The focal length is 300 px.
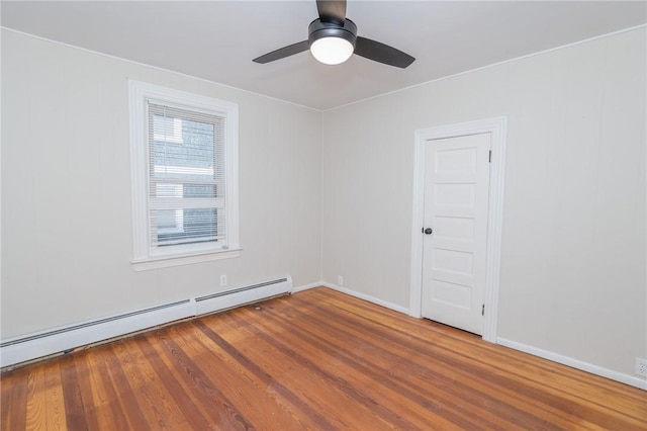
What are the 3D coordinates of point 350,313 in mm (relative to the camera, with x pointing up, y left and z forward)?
(-1159, -318, 3531)

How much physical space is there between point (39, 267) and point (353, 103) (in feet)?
12.0

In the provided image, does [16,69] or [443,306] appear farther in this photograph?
[443,306]

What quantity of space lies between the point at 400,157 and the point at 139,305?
10.5 ft

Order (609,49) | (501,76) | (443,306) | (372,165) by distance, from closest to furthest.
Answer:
(609,49) → (501,76) → (443,306) → (372,165)

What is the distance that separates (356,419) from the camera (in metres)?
1.85

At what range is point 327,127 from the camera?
4371mm

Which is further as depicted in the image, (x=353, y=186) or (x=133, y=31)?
(x=353, y=186)

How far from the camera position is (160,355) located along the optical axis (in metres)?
2.54

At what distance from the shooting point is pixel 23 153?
7.71 ft

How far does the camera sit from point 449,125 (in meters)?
3.07

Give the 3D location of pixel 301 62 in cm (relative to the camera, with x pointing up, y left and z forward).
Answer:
(141, 20, 274)

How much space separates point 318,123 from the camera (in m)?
4.39

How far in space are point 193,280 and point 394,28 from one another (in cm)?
308

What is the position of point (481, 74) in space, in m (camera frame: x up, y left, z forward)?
(1.34, -1.50, 2.83)

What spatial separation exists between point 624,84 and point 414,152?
1682mm

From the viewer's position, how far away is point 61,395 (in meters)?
2.04

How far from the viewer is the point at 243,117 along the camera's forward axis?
3.58 metres

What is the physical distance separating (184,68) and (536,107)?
3.27 meters

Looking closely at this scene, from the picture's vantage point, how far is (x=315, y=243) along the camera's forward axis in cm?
446

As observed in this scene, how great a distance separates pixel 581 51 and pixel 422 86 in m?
1.33

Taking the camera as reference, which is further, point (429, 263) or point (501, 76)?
point (429, 263)

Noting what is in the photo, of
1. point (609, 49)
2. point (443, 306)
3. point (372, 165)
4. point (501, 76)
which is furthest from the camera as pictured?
point (372, 165)
